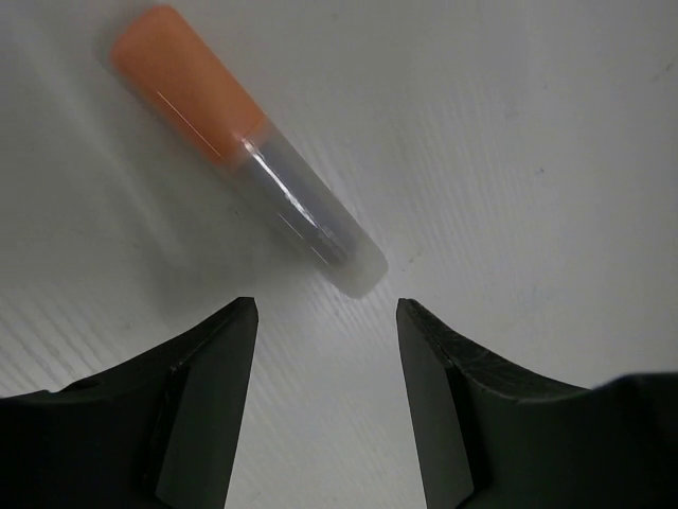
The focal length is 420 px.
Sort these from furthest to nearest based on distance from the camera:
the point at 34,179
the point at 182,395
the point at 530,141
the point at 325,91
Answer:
1. the point at 530,141
2. the point at 325,91
3. the point at 34,179
4. the point at 182,395

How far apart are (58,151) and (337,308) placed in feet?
0.366

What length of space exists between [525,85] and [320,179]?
0.343ft

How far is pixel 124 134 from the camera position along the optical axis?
12.6 cm

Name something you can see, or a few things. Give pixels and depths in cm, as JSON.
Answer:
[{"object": "marker", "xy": [238, 143], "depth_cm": 12.5}]

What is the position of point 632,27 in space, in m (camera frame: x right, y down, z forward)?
(0.140, -0.112, 0.197)

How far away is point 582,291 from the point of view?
0.241m

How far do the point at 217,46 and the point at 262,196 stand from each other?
49mm

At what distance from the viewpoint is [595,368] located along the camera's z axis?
27.2cm

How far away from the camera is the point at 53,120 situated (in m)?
0.118

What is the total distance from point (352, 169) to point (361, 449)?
138mm

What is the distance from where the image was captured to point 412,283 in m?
0.188

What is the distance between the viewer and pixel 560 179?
0.207 metres

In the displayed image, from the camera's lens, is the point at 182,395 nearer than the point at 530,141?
Yes

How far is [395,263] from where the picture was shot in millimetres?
181

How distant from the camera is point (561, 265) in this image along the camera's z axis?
0.227m

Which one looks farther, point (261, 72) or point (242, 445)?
point (242, 445)

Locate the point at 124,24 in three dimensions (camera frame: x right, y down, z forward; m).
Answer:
(-0.062, -0.068, 0.118)
